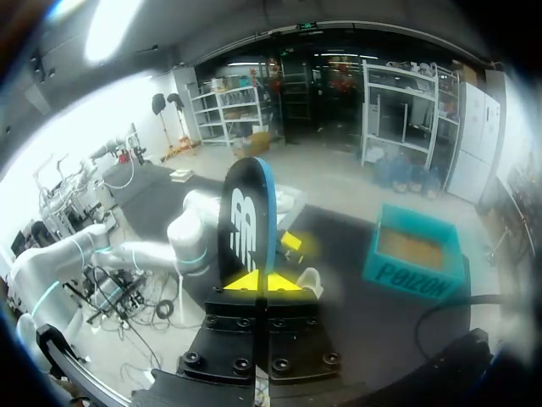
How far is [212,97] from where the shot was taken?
4.07 meters

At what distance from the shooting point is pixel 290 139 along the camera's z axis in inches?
162.44

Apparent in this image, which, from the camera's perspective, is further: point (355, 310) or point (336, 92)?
point (336, 92)

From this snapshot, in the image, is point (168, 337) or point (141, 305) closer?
point (168, 337)

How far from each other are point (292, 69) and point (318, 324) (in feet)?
17.84

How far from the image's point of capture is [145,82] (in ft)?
9.86

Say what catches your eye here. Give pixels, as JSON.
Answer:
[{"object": "insole", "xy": [246, 220]}]

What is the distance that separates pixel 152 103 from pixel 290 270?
16.063 feet

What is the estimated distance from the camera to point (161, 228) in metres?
0.95

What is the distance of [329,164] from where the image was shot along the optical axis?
2897 mm

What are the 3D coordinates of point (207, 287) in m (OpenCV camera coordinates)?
(-0.228, 0.322, 0.623)

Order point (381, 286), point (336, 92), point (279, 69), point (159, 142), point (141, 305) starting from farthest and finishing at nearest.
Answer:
point (159, 142) > point (336, 92) > point (279, 69) > point (141, 305) > point (381, 286)

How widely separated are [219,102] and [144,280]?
385.2cm

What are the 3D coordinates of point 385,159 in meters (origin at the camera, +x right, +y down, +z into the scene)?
(1.648, -0.625, 1.991)

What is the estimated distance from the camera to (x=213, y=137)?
15.972 ft

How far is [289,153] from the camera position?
3.42 m

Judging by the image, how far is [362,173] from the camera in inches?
100.03

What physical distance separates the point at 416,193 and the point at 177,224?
289.6 cm
